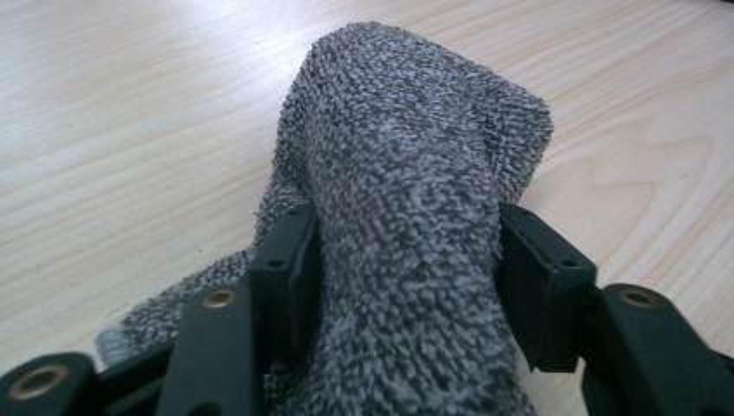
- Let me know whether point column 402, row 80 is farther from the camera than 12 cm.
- No
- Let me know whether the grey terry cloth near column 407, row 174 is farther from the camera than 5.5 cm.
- Yes
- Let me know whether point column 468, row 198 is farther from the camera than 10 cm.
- No
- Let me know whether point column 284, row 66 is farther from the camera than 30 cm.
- No
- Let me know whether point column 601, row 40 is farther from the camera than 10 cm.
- Yes
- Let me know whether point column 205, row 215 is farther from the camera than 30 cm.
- No
